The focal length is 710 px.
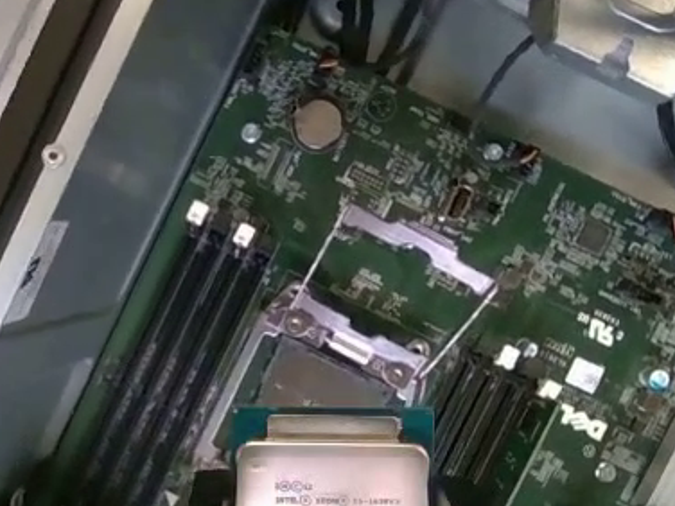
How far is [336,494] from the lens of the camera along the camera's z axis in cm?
15.0

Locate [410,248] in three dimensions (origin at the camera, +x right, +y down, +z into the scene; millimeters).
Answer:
(30, -2, 300)

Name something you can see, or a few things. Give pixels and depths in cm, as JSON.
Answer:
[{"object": "socket", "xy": [320, 365], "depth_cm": 29.1}]

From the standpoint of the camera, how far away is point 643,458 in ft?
0.994

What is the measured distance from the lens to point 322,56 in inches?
11.09

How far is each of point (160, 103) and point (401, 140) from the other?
0.117 m

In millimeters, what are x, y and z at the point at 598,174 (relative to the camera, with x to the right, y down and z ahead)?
(112, -33, 317)

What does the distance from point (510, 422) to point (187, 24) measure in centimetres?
20.0

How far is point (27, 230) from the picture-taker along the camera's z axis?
144mm

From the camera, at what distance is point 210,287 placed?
0.291m

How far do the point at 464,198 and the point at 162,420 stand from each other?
15.4 centimetres

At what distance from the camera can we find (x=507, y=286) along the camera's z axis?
300 millimetres

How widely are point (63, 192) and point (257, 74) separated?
163 millimetres

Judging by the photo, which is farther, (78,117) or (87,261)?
(87,261)

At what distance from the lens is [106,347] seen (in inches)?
11.42

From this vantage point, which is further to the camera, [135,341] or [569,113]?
[569,113]

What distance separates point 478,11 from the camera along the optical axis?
317 millimetres

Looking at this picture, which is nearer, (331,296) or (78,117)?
(78,117)
